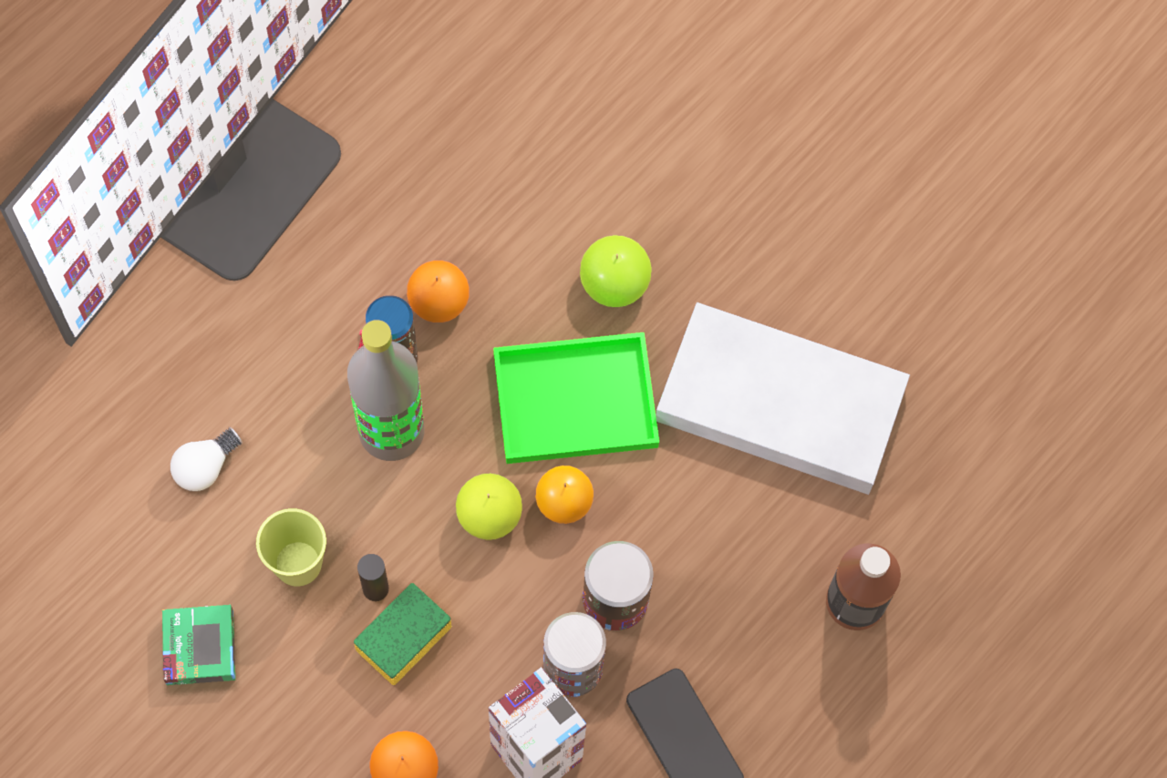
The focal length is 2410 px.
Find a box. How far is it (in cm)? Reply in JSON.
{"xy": [782, 398], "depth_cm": 274.6}
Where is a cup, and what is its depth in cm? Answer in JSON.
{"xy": [292, 546], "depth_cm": 270.9}
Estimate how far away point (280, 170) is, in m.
2.863
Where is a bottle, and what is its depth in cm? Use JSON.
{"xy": [862, 587], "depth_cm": 257.5}
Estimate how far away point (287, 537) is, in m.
2.694
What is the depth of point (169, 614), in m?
2.655
